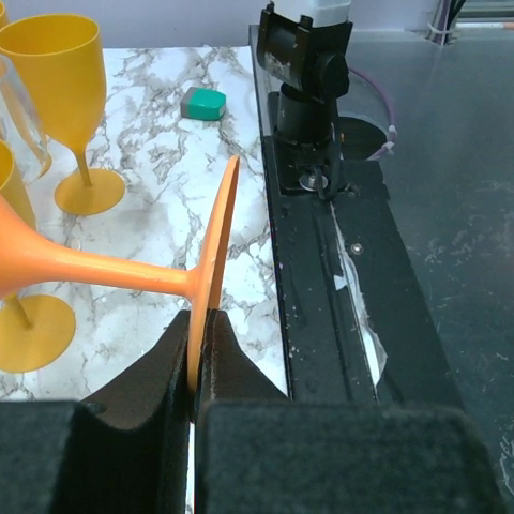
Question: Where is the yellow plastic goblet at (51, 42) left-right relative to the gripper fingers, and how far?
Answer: left by 139 mm

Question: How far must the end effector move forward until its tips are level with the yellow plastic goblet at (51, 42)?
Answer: roughly 327 mm

